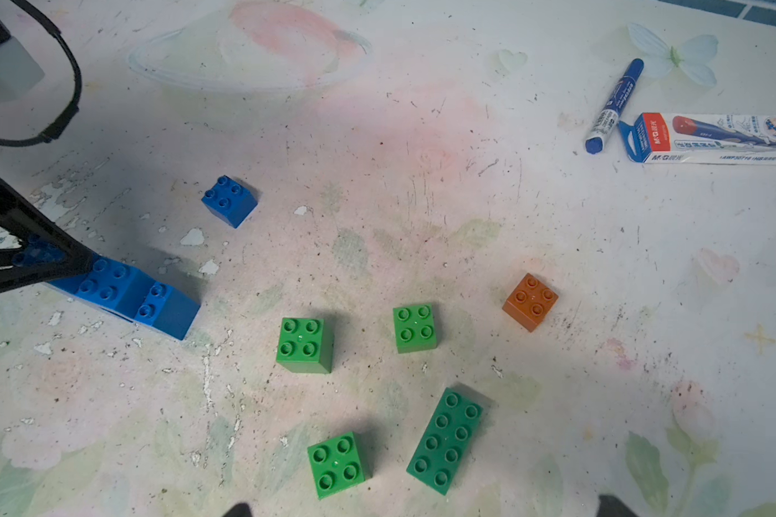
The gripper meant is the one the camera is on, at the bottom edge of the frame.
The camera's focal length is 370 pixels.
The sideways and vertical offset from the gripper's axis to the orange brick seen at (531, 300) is 9.2 cm right and 4.8 cm down.
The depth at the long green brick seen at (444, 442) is 26.8 cm.
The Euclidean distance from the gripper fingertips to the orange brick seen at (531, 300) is 23.3 cm.
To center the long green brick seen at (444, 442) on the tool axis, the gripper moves 1.9 cm right and 11.7 cm down.
